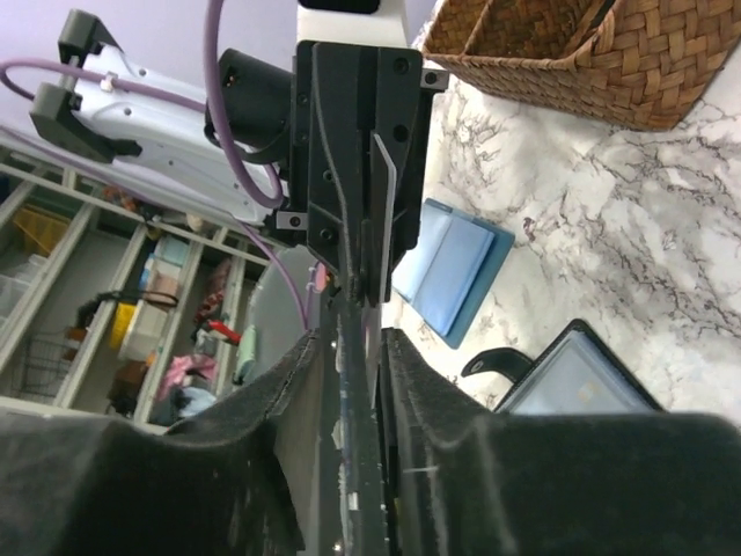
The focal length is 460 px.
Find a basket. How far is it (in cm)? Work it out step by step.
Position in the image: (42, 228)
Edge pixels: (28, 253), (45, 211)
Size in pixels = √((45 - 28)² + (253 - 211)²) = 45 px
Physical size ≈ 25.4 cm
Depth = focal length × physical size / size in pixels = 460 × 25.4 / 45 = 259.6 cm
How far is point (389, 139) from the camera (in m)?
0.205
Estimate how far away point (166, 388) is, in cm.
220.1
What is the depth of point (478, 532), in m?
0.037
